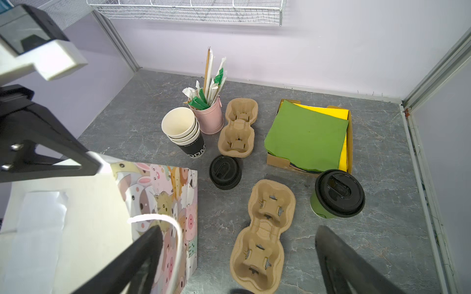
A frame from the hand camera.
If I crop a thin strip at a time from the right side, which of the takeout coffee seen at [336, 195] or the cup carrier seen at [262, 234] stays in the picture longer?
the cup carrier

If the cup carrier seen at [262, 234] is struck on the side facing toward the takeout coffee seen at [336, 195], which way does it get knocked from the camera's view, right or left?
left

